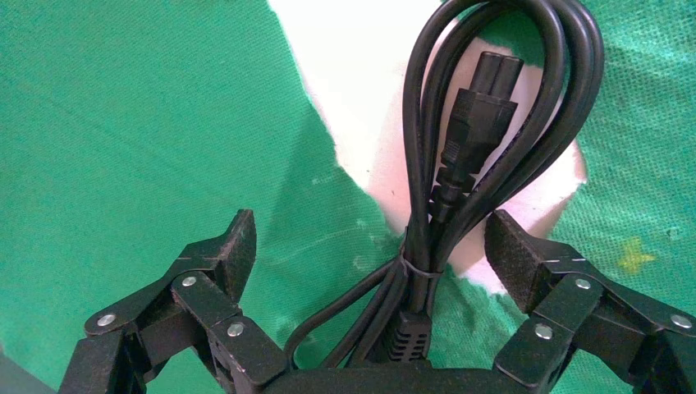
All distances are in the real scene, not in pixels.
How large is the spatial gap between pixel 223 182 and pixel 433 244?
119 millimetres

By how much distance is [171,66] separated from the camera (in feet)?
0.594

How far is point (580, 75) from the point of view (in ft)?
0.361

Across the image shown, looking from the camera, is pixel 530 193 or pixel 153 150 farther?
pixel 153 150

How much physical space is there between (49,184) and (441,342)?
10.94 inches

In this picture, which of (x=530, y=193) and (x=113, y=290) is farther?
(x=113, y=290)

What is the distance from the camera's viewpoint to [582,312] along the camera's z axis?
0.092 metres

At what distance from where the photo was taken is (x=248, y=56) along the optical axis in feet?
0.546

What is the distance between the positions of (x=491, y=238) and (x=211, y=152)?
147mm

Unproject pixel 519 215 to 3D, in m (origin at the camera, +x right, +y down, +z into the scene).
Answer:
(0.074, 0.006, 0.154)

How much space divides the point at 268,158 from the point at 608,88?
147 mm

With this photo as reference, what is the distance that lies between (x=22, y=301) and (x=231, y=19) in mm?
324

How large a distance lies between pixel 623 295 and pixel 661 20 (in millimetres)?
92

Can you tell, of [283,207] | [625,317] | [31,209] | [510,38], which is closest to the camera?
[625,317]

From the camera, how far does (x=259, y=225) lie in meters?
0.201

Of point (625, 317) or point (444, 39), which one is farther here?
point (444, 39)

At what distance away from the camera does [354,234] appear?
185mm

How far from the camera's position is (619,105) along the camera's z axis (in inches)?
5.06

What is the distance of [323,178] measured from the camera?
178mm

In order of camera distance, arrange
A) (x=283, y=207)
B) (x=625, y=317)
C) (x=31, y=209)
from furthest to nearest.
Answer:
(x=31, y=209)
(x=283, y=207)
(x=625, y=317)

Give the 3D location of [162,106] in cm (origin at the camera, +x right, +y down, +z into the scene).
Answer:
(-10.1, -5.1, 19.2)

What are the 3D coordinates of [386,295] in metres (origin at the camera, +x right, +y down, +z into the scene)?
(0.017, 0.042, 0.157)

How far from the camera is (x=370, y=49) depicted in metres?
0.148
